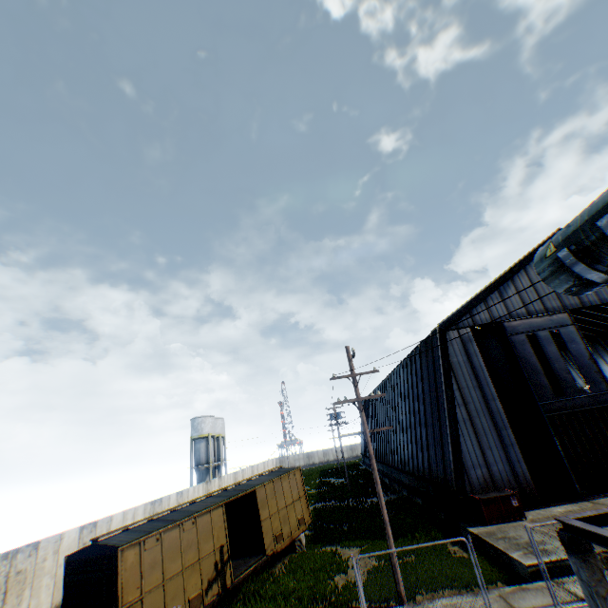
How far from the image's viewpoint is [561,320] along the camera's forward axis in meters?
20.6

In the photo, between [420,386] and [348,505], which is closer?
[420,386]

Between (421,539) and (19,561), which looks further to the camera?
(421,539)

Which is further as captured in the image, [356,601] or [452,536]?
[452,536]

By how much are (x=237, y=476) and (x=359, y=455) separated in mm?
41766

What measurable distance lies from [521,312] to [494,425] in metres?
8.17

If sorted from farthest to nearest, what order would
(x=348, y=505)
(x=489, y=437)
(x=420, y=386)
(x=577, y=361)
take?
(x=348, y=505) > (x=420, y=386) > (x=577, y=361) > (x=489, y=437)

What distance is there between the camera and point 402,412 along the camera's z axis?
29.4 metres

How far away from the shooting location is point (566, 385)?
18953 mm

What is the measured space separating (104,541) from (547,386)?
24121 millimetres

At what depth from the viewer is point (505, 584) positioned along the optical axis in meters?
11.1

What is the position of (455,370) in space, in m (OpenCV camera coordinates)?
(9.91, 4.32, 19.89)

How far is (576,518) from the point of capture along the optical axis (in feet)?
18.0

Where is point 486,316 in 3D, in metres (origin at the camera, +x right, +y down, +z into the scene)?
(12.77, 0.90, 21.23)

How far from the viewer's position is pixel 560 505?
1622 centimetres

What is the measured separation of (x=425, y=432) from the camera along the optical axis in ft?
74.0

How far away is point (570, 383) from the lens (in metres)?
19.0

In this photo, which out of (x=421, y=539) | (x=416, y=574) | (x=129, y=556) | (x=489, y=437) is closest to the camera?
(x=129, y=556)

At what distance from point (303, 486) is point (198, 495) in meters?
14.8

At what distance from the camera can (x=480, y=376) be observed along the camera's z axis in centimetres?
1962

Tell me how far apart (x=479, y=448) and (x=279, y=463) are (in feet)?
222

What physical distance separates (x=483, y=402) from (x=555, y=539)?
747cm

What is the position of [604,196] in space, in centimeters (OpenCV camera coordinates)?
(301, -108, 304)
